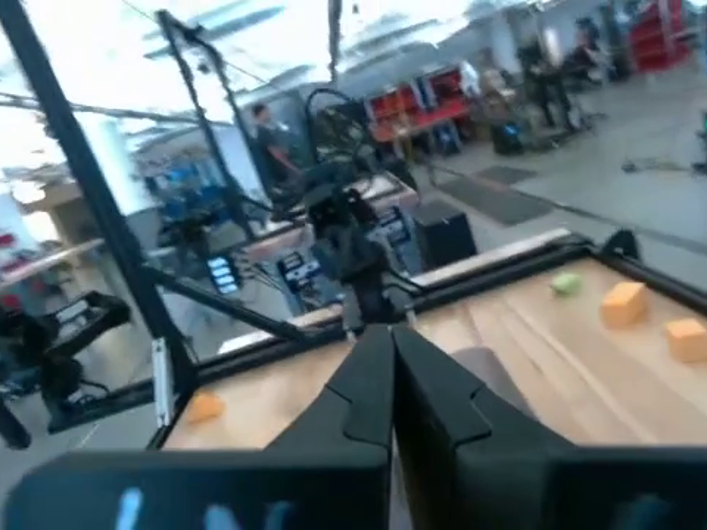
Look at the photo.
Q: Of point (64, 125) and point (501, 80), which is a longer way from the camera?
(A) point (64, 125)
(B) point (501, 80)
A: B
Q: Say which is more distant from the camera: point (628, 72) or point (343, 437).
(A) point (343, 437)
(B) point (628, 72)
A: B
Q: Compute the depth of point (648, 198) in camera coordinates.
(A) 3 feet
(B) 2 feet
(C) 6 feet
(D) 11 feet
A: D
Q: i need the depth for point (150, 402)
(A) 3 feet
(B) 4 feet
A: A
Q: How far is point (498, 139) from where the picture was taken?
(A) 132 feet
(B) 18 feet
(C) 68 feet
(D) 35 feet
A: B
